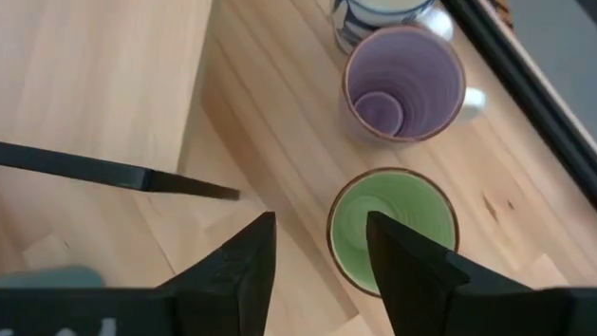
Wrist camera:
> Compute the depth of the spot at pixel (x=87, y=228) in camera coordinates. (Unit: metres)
The camera is 0.326 metres from the spot at pixel (x=87, y=228).
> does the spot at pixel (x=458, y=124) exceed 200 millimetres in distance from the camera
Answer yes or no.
Yes
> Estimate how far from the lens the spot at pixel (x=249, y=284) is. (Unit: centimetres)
Estimated at 6.6 centimetres.
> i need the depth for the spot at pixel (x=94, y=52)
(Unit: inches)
7.3 inches or so.
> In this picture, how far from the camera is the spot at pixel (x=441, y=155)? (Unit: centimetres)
About 32.1 centimetres from the camera.
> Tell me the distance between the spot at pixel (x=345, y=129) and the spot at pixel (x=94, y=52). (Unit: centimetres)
The distance is about 22.6 centimetres.
